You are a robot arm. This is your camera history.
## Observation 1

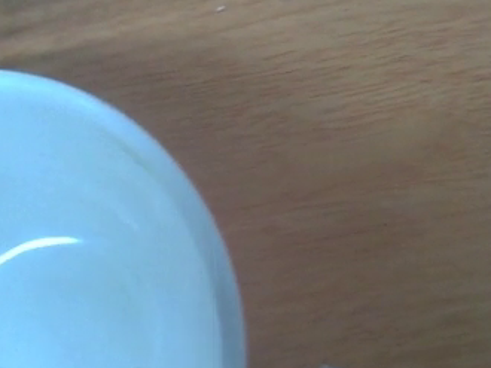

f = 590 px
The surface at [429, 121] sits 0.162 m from the camera.
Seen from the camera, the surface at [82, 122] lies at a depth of 0.129 m.
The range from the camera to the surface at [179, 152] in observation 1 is 0.173 m.
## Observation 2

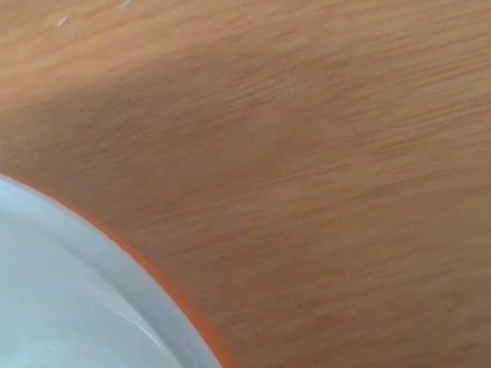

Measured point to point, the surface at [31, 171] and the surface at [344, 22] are 0.094 m apart.
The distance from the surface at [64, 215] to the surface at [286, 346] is 0.084 m.
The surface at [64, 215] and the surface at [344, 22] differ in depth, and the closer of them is the surface at [64, 215].
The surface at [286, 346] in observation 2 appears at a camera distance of 0.144 m.
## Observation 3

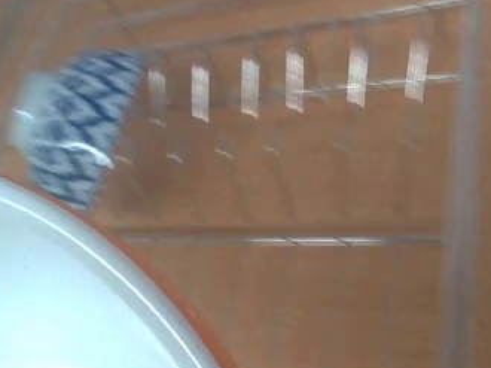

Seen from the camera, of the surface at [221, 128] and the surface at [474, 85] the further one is the surface at [221, 128].
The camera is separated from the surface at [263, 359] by 0.322 m.
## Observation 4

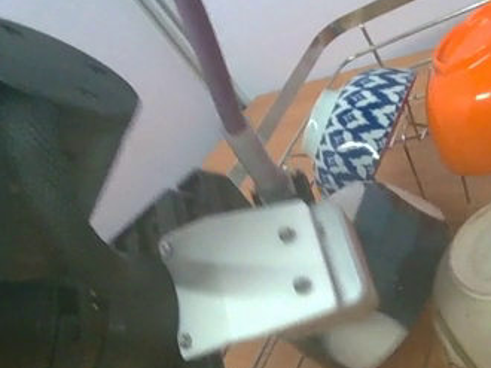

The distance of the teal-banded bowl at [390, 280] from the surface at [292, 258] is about 0.075 m.
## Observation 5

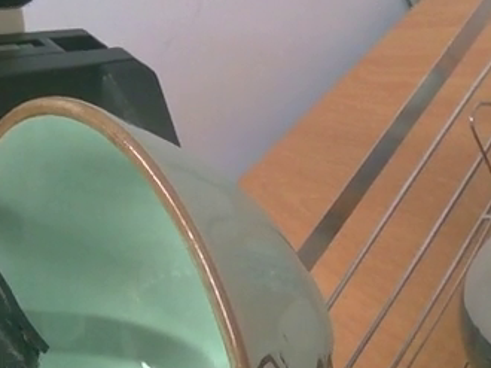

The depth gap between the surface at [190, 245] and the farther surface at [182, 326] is 0.065 m.
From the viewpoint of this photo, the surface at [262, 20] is 0.728 m away.
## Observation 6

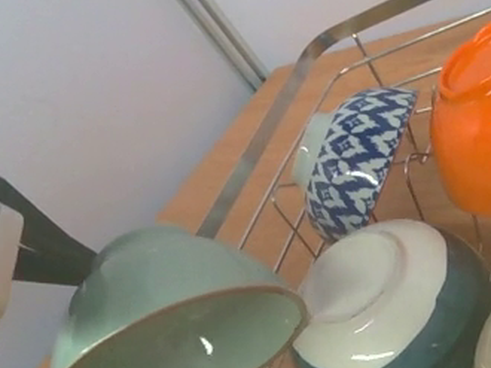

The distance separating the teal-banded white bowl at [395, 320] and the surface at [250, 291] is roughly 0.070 m.
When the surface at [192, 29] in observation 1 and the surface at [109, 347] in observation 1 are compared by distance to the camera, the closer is the surface at [109, 347] in observation 1.
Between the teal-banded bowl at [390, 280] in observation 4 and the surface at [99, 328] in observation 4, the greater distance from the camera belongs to the teal-banded bowl at [390, 280] in observation 4.
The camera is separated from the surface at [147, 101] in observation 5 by 0.194 m.
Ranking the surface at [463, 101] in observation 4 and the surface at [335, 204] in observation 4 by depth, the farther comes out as the surface at [463, 101] in observation 4.
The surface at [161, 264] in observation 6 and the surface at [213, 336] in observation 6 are 0.062 m apart.
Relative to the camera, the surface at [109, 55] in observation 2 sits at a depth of 0.169 m.
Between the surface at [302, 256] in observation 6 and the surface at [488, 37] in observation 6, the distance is 0.239 m.
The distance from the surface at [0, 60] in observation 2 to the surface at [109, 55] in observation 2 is 0.033 m.
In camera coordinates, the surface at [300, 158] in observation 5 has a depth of 0.631 m.
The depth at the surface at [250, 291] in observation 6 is 0.227 m.
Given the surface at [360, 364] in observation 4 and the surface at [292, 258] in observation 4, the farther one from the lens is the surface at [360, 364] in observation 4.
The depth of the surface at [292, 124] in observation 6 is 0.678 m.
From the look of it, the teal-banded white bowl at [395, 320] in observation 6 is 0.250 m from the camera.
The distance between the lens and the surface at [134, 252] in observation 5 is 0.148 m.
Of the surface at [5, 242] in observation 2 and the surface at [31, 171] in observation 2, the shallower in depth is the surface at [5, 242] in observation 2.
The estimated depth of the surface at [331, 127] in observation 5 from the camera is 0.639 m.
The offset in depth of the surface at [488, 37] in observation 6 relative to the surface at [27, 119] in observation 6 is -0.428 m.
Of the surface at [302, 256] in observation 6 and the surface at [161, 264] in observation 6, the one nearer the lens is the surface at [161, 264] in observation 6.
